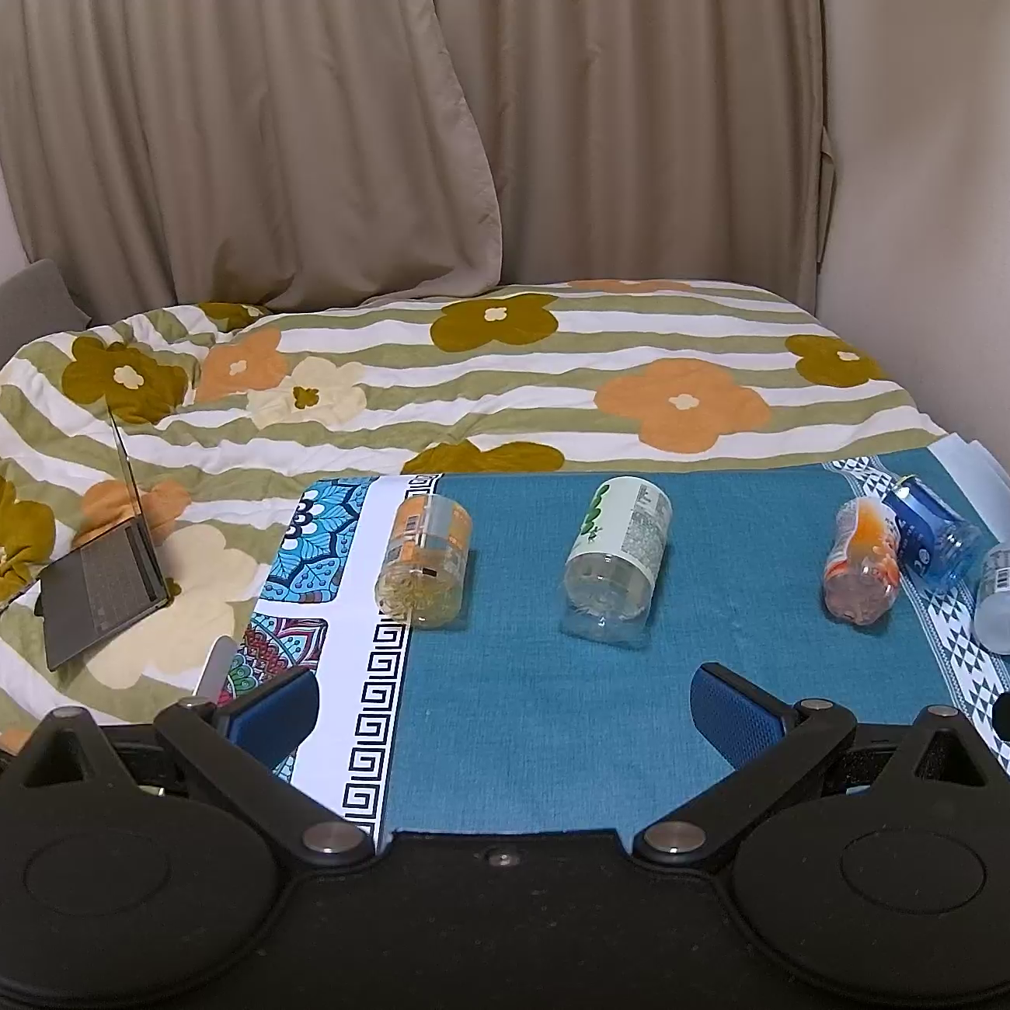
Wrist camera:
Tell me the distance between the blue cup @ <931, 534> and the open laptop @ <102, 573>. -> It's about 102 cm.
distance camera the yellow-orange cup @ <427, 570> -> Around 37 cm.
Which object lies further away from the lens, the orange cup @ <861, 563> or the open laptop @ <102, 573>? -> The open laptop lies farther out.
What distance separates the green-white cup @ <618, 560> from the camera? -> Roughly 36 cm.
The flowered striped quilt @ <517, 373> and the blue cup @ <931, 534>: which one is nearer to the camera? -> The blue cup is in front.
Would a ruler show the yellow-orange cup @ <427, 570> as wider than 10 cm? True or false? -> False
